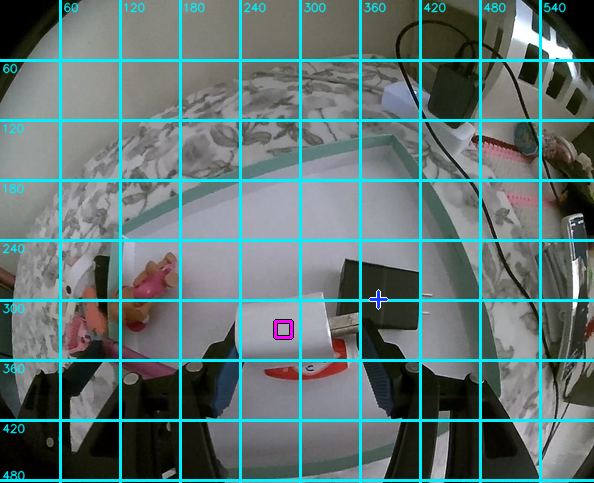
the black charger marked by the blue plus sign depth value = 13 cm.
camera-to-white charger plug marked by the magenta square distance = 9 cm.
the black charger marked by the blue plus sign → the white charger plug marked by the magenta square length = 6 cm.
